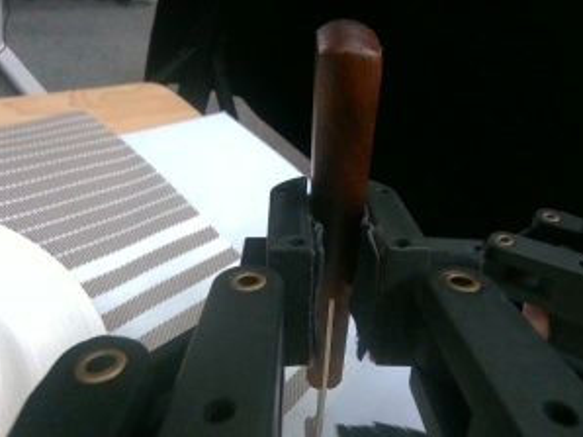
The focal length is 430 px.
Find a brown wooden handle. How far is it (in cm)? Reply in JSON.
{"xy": [349, 53], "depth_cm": 7.9}
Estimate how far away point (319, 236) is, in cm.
9.1
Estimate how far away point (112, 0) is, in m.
2.169
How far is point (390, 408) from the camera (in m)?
0.247
